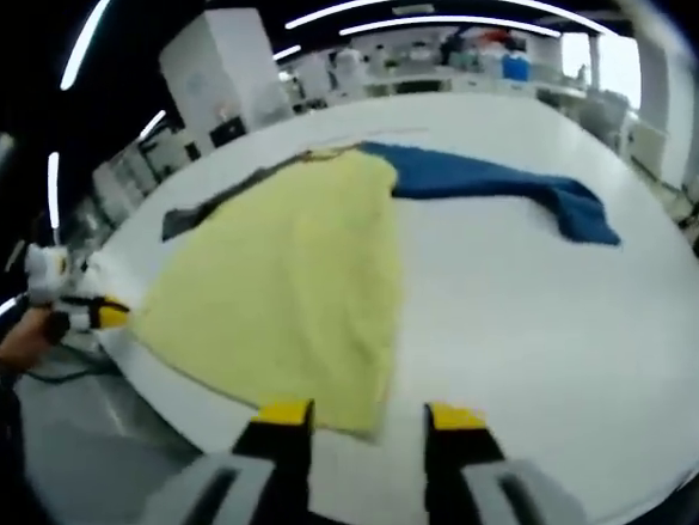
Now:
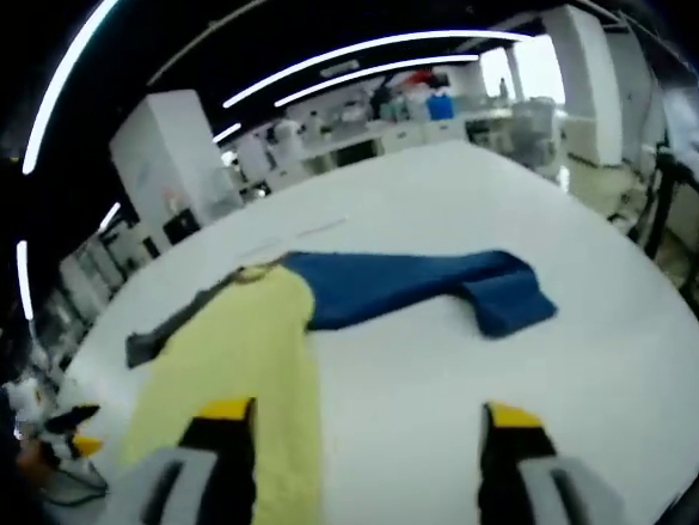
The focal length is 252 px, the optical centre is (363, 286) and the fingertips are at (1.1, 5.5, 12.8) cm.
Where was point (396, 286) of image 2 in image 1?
[482, 178]
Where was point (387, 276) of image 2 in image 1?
[472, 171]
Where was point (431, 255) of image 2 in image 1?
[512, 167]
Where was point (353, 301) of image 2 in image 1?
[438, 182]
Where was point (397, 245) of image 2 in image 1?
[476, 154]
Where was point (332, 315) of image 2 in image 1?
[416, 189]
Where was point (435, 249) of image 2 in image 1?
[514, 165]
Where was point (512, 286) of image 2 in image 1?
[587, 207]
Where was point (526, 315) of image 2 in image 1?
[597, 235]
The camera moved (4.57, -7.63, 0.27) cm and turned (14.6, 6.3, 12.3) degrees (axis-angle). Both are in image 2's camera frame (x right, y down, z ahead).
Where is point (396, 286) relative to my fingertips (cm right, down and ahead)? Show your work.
In image 1: (482, 178)
Lens distortion: too large to triangulate
Estimated depth ≈ 26.8 cm
Right of the camera = (x − centre x) × depth / focal length = (396 − 363) × 26.8 / 252 = 3.5 cm
Down from the camera = (y − centre y) × depth / focal length = (286 − 286) × 26.8 / 252 = 0.0 cm
Offset = (right, down, depth) − fingertips = (3.5, 0.0, 26.8) − (1.1, 5.5, 12.8) = (2.4, -5.5, 14.0) cm
Would closing now pinch that exact spot? no
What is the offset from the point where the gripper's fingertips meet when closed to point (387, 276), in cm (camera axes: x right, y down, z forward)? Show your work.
In image 1: (472, 171)
Lens distortion: too large to triangulate
Estimated depth ≈ 29.0 cm
Right of the camera = (x − centre x) × depth / focal length = (387 − 363) × 29.0 / 252 = 2.8 cm
Down from the camera = (y − centre y) × depth / focal length = (276 − 286) × 29.0 / 252 = -1.2 cm
Offset = (right, down, depth) − fingertips = (2.8, -1.2, 29.0) − (1.1, 5.5, 12.8) = (1.7, -6.7, 16.2) cm
Would closing now pinch that exact spot? no
